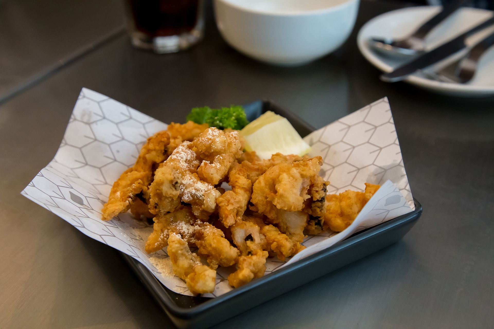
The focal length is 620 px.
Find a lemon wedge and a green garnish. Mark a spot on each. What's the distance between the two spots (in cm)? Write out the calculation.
Lemon wedge: at (273, 136), depth ~ 43.7 cm
Green garnish: at (220, 117), depth ~ 44.3 cm
Offset across the image ~ 4.1 cm
Depth offset = 44.3 - 43.7 = 0.6 cm
Distance = sqrt(offset across the image**2 + depth offset**2) = sqrt(4.1**2 + 0.6**2) = 4.1 cm
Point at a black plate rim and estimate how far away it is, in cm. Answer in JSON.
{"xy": [285, 270], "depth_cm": 34.2}
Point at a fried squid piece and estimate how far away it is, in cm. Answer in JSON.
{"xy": [135, 177], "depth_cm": 39.4}
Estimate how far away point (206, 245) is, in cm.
35.5
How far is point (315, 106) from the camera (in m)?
0.567
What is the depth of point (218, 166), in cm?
37.4
